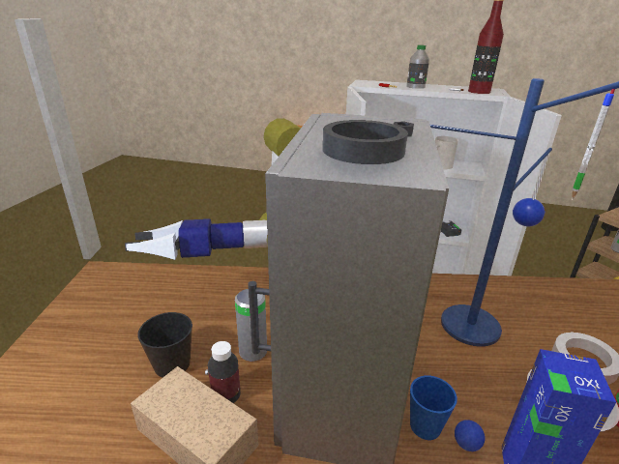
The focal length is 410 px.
Of the pencil at pixel (x=592, y=143) and the can at pixel (x=245, y=325), the camera is farther from the can.
Of the point at (x=370, y=278) and the point at (x=190, y=428), the camera is farther from the point at (x=190, y=428).
Of the cup at pixel (x=433, y=399) and the point at (x=530, y=408), the camera is farther from the cup at pixel (x=433, y=399).
Of the point at (x=258, y=403) and the point at (x=207, y=420), the camera is farther from the point at (x=258, y=403).
